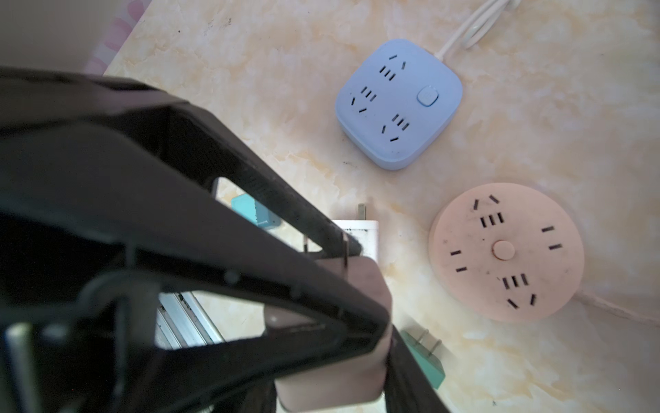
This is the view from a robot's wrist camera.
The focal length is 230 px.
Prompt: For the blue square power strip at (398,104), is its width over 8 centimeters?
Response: Yes

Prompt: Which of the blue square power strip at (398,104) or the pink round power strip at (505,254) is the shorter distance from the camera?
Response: pink round power strip

